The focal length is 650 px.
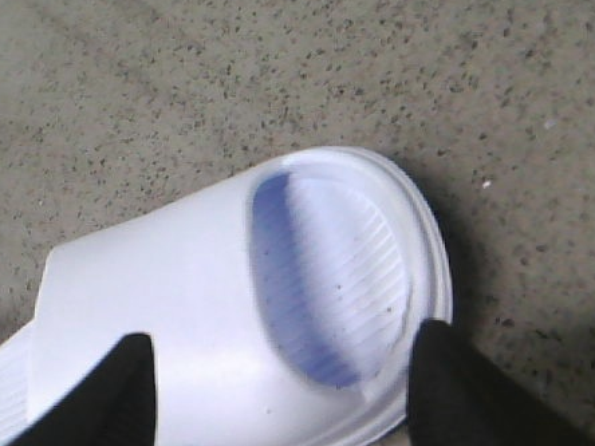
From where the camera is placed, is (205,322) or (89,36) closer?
(205,322)

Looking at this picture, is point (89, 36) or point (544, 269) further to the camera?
point (89, 36)

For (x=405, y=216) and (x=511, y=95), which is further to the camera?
(x=511, y=95)

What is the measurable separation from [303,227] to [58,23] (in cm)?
29.6

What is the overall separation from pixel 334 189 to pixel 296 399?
0.218ft

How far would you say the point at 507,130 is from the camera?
0.197m

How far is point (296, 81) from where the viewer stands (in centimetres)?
26.2

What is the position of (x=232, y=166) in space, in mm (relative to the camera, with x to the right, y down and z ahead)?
(-27, -23, 269)

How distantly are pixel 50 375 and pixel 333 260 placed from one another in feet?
0.295

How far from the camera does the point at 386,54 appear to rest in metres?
0.237

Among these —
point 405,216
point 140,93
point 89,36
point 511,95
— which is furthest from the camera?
point 89,36

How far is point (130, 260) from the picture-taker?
207 millimetres

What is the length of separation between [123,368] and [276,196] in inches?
4.84

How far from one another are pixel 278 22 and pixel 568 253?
16.5cm

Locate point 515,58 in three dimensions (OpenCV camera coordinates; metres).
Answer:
(0.067, -0.051, 0.203)

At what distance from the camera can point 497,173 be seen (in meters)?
0.194

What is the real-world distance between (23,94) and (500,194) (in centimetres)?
33.7

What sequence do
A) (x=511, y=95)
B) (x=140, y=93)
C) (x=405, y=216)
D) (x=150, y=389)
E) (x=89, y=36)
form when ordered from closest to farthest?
(x=150, y=389), (x=405, y=216), (x=511, y=95), (x=140, y=93), (x=89, y=36)

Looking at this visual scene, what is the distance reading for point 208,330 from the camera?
0.182 metres

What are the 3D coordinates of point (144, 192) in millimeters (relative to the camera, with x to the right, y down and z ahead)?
(-71, -14, 301)

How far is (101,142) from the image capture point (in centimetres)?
34.0

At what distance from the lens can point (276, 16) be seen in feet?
0.933

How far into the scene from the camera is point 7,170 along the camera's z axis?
396mm
